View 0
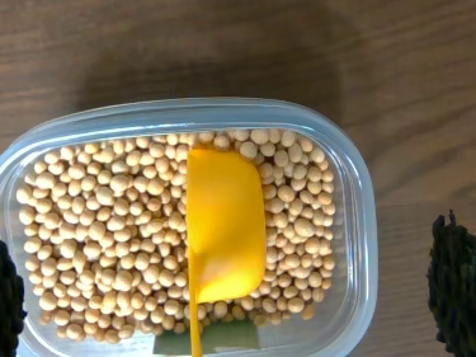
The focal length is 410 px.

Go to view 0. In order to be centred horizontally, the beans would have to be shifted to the right.
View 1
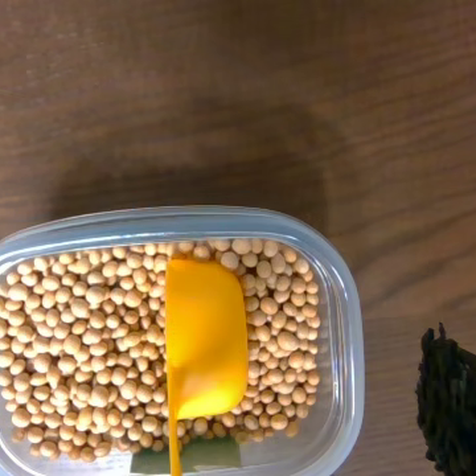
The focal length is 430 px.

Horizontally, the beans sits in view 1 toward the left.
